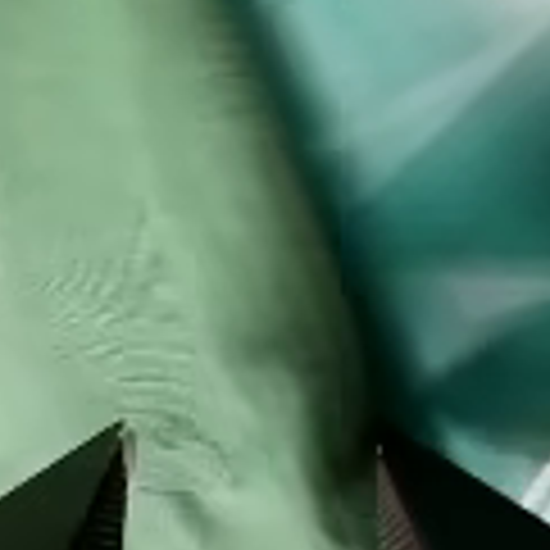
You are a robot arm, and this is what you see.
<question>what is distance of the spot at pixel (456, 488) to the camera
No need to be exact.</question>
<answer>0.16m.</answer>
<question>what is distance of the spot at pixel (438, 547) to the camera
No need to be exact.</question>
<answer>0.15m.</answer>
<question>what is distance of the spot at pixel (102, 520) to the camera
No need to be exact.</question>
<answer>0.17m.</answer>
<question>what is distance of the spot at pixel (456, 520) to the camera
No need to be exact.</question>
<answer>0.15m.</answer>
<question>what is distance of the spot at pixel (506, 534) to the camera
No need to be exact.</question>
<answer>0.15m.</answer>
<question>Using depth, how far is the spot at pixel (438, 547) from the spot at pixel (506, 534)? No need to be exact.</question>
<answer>0.01m.</answer>
